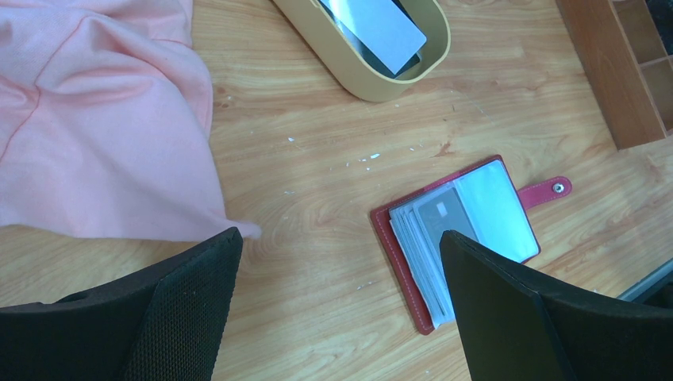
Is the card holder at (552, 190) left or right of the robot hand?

Right.

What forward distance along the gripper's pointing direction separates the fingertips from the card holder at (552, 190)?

Roughly 13.9 cm.

